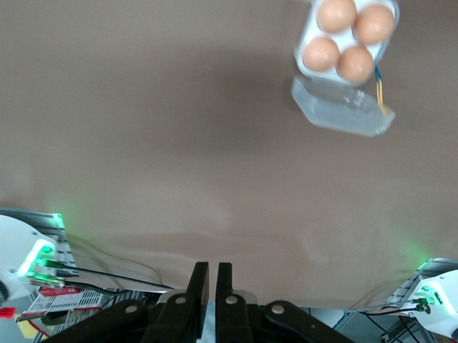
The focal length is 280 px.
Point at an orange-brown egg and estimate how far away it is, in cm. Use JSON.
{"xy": [320, 55], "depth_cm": 33.7}
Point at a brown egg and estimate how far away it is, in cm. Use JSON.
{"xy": [374, 25], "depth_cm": 31.2}
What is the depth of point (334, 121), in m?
0.30
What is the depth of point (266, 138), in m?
0.46
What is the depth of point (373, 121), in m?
0.31
